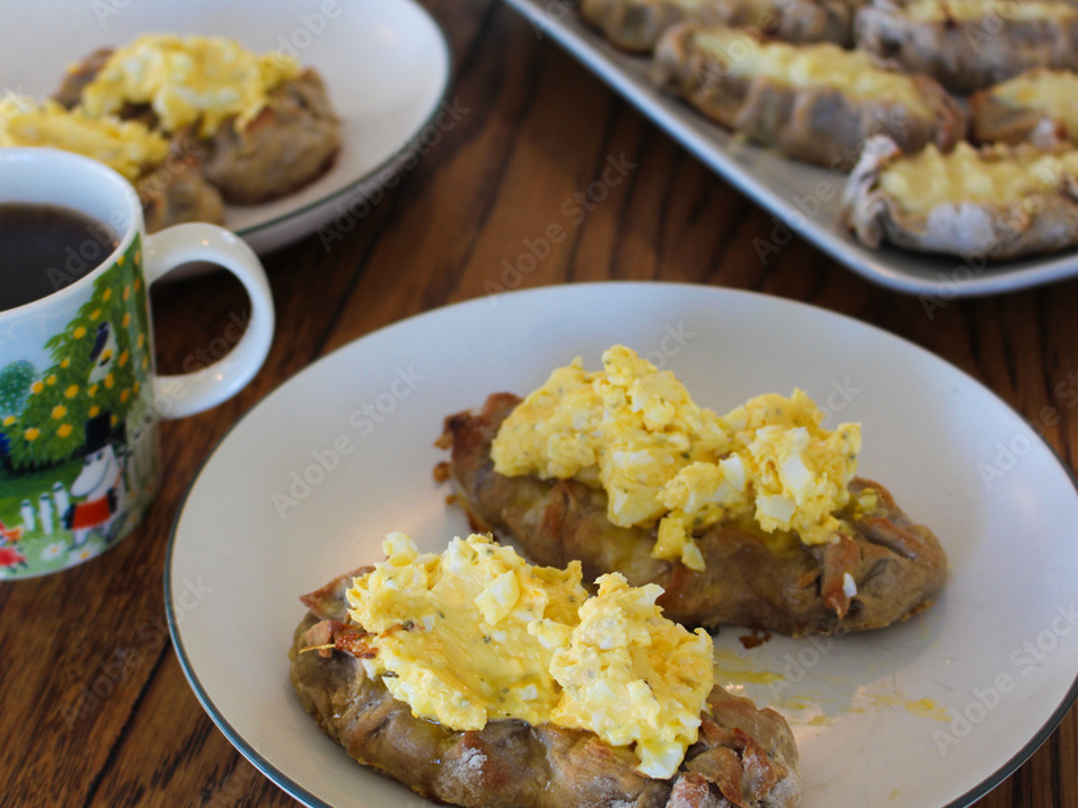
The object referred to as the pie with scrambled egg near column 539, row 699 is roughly 0.124 m long.
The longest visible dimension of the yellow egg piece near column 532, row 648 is 0.089 m.
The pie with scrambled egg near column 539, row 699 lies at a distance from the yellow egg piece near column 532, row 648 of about 0.012 m.
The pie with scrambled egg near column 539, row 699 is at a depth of 0.403 m.
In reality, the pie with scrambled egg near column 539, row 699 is 0.059 m wide.
